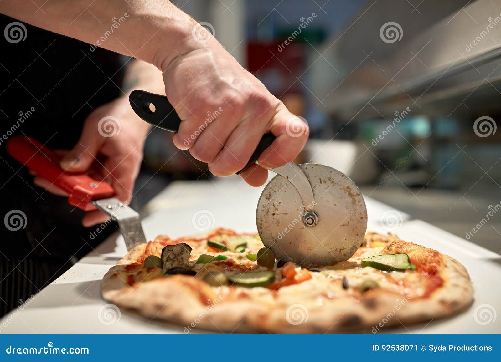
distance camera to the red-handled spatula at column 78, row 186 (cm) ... 58.2
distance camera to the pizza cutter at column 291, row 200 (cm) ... 50.8
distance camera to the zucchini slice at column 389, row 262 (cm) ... 47.6
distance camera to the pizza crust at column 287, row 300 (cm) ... 41.2
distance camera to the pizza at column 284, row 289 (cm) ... 42.9
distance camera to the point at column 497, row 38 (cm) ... 51.3
